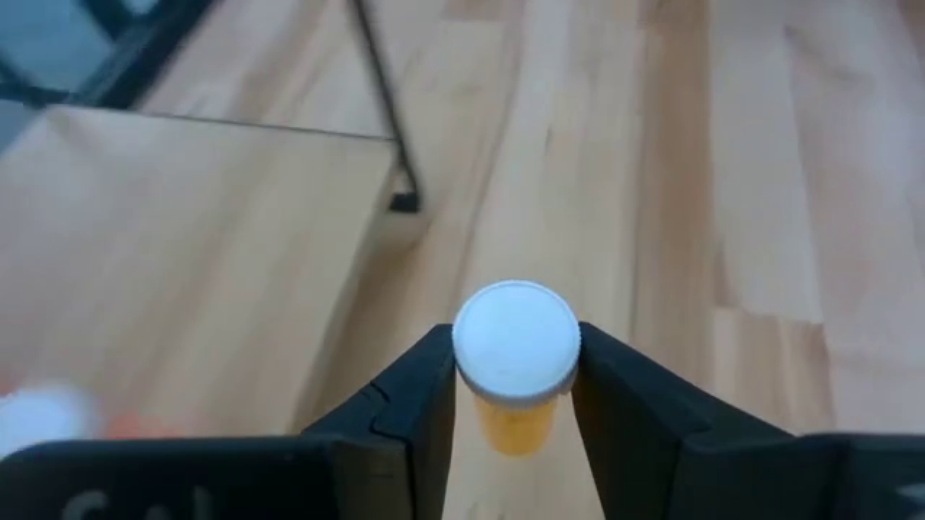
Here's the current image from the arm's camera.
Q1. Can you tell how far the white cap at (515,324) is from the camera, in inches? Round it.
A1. 4 inches or so.

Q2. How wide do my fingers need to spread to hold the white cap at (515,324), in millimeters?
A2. It's about 25 millimeters across.

